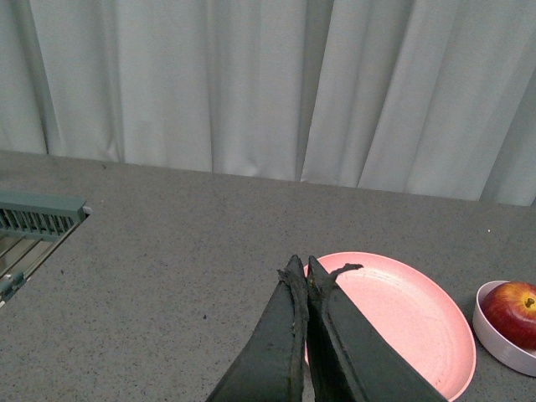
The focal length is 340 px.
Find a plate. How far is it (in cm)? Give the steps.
Pixel: (406, 306)
Edge pixels: (357, 252), (471, 377)
Size in the image = sqrt((471 - 357)^2 + (377 - 252)^2) = 169 px
Real size ≈ 20.6 cm
Distance from the camera = focal length * real size / size in the image = 340 * 20.6 / 169 = 41.4 cm
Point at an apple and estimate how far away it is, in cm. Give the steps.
Pixel: (508, 306)
Edge pixels: (508, 282), (508, 338)
Size in the image = 338 - 282 = 56 px
Real size ≈ 6.8 cm
Distance from the camera = focal length * real size / size in the image = 340 * 6.8 / 56 = 41.3 cm
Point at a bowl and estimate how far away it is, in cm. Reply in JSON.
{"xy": [520, 359], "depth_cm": 37.7}
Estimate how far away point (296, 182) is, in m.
0.733
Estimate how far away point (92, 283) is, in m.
0.467
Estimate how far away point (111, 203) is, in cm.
63.5
